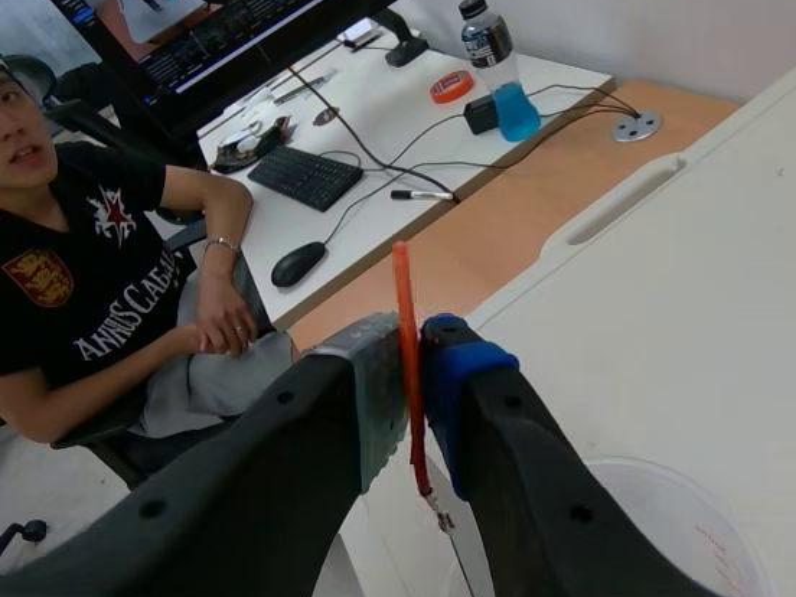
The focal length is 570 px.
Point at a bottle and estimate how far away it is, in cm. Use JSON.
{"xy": [485, 36], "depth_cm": 80.6}
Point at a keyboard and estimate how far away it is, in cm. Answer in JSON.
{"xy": [315, 180], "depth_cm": 110.6}
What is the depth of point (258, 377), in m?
1.065
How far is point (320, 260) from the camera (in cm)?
92.6
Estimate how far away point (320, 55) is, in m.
1.737
